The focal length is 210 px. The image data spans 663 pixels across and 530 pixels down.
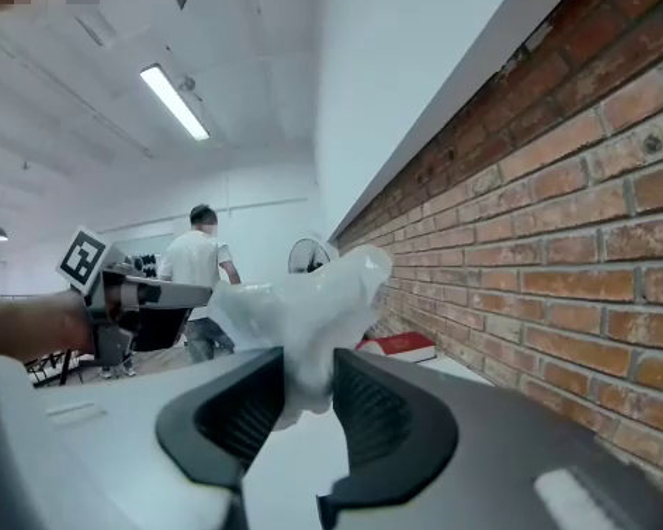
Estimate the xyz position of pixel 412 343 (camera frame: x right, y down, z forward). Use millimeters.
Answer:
(288, 280, 724)

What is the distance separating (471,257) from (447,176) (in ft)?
0.806

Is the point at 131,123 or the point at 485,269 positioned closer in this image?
the point at 485,269

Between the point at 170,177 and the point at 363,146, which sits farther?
the point at 170,177

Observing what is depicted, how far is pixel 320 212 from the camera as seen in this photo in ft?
10.091

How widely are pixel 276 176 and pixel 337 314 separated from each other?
3301 mm

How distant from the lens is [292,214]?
3.035 metres

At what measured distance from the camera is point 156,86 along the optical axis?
1.147 m

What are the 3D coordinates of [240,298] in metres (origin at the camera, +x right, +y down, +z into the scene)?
(-0.051, 0.020, 0.114)

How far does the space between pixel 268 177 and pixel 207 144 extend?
1.177 metres

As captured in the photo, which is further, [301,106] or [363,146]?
[301,106]

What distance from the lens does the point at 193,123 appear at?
5.912 ft

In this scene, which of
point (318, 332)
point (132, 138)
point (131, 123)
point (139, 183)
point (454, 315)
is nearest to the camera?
point (318, 332)

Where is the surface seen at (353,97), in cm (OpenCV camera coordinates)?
(11.4, -75.9, 80.9)

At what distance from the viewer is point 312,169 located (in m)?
3.050

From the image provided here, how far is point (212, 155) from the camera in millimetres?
2865

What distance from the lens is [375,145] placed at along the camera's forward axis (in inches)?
27.61

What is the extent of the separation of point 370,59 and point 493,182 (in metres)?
0.577

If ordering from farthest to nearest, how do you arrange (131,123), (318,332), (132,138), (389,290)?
1. (132,138)
2. (131,123)
3. (389,290)
4. (318,332)

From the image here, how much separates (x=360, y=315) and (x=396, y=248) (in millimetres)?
961

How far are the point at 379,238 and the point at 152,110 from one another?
127.84 inches

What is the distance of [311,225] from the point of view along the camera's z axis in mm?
3065

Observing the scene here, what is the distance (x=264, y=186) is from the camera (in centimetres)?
298.1
